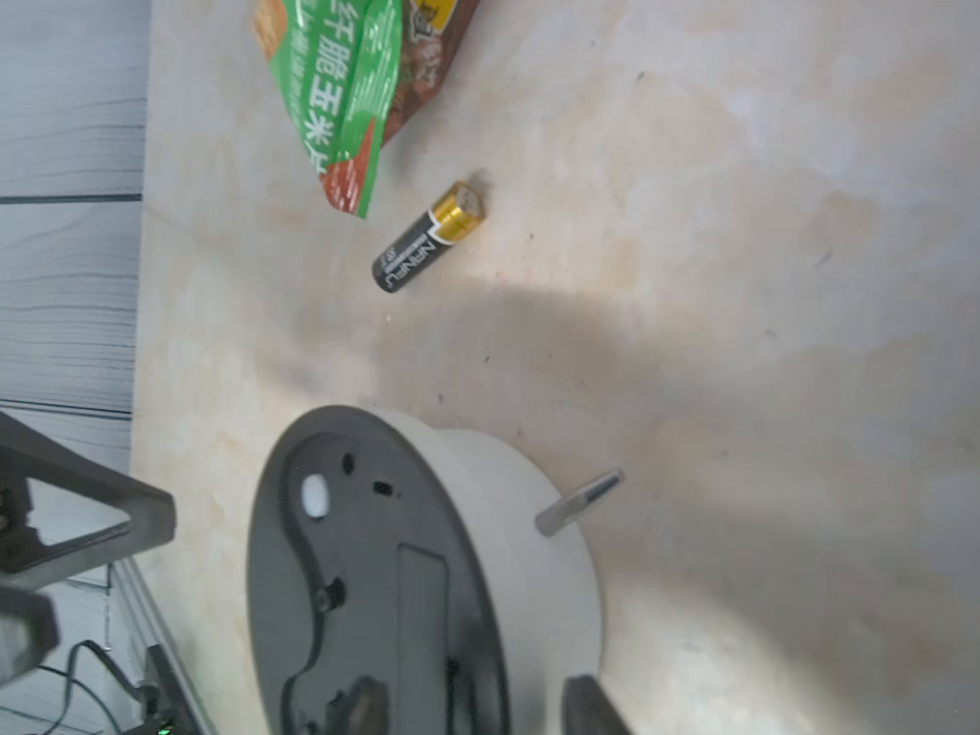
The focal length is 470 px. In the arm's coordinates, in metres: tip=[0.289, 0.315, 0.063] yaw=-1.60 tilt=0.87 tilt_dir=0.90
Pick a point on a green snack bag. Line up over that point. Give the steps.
Green snack bag: at (339, 74)
Where the gripper would land: (478, 683)
Error right in the picture ≈ -0.059 m
Error up in the picture ≈ 0.143 m
Picture right, in the arm's axes = (cos(yaw), sin(yaw)) = (cos(-1.60), sin(-1.60)) = (-0.029, -1.000)
Picture up, in the arm's axes = (-sin(yaw), cos(yaw)) = (1.000, -0.029)
Move = error right × picture right + error up × picture up = -0.059 × (-0.029, -1.000) + 0.143 × (1.000, -0.029) = (0.145, 0.055) m
Goal = tip + move = (0.289, 0.315) + (0.145, 0.055) = (0.434, 0.370) m
Distance to move = √(0.145² + 0.055²) = 0.155 m
Lined up before moving (within 0.02 m)? 0.155 ≥ 0.02, so no
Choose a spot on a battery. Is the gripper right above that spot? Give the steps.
Battery: at (429, 235)
Where the gripper would land: (478, 683)
Error right in the picture ≈ -0.060 m
Error up in the picture ≈ 0.108 m
Picture right, in the arm's axes = (cos(yaw), sin(yaw)) = (cos(-1.60), sin(-1.60)) = (-0.029, -1.000)
Picture up, in the arm's axes = (-sin(yaw), cos(yaw)) = (1.000, -0.029)
Move = error right × picture right + error up × picture up = -0.060 × (-0.029, -1.000) + 0.108 × (1.000, -0.029) = (0.110, 0.057) m
Goal = tip + move = (0.289, 0.315) + (0.110, 0.057) = (0.399, 0.372) m
Distance to move = √(0.110² + 0.057²) = 0.124 m
Lined up (within 0.02 m)? 0.124 ≥ 0.02, so no
